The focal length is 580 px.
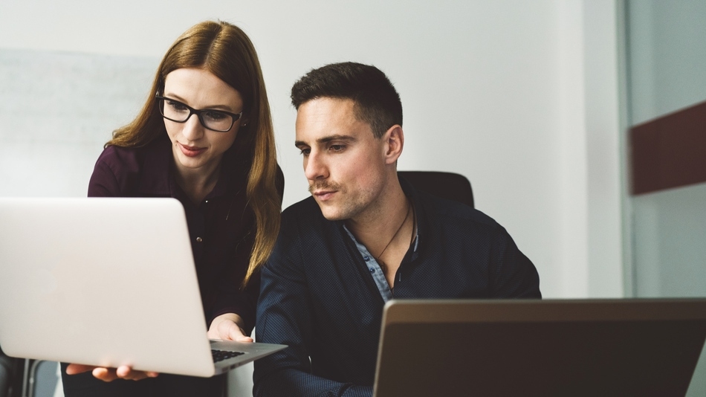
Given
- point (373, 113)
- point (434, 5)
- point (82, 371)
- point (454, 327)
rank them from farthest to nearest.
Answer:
point (434, 5) → point (373, 113) → point (82, 371) → point (454, 327)

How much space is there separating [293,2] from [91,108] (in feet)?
3.25

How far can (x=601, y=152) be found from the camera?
2.63 m

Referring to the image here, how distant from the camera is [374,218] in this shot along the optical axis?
4.73 feet

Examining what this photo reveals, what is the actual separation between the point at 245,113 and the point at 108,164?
0.35 metres

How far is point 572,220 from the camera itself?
271cm

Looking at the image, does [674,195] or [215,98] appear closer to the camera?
[215,98]

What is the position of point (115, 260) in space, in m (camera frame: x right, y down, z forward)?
(-0.33, 0.09, 0.82)

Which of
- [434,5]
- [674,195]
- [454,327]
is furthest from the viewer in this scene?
[434,5]

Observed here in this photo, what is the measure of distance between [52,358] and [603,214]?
2.33m

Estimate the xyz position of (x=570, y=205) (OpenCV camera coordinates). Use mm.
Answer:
(1014, 33, 2721)

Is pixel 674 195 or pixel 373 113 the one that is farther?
pixel 674 195

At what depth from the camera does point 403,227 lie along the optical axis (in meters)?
1.48

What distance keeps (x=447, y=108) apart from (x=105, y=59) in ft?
4.96

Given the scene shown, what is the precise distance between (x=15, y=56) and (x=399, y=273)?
2.00 metres

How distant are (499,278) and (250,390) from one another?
1138 millimetres

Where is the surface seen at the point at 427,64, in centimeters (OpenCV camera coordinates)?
(35, -62, 270)

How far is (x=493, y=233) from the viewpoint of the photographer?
1419 millimetres

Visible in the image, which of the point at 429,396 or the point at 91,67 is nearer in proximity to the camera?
the point at 429,396

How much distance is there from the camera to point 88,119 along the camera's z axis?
2.48 metres

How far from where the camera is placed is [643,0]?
99.7 inches

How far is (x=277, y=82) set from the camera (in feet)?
8.46

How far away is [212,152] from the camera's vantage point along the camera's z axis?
1403 millimetres
